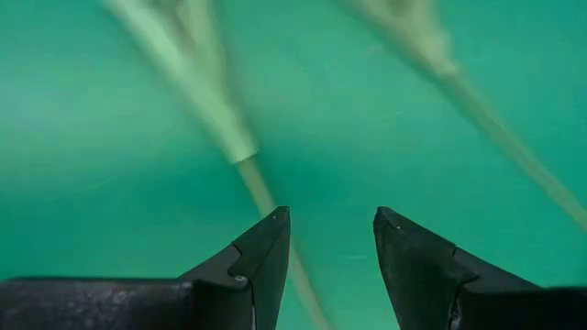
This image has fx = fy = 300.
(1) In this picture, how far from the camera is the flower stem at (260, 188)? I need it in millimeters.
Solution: Maybe 177 mm.
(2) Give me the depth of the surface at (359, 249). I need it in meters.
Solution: Looks like 0.193 m.
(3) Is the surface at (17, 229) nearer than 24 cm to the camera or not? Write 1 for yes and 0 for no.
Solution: 1
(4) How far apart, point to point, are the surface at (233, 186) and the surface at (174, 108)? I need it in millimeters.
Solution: Roughly 54 mm.
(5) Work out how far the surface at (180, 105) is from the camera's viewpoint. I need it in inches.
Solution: Its depth is about 6.4 in.
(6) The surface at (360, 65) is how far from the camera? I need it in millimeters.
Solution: Looks like 179 mm.
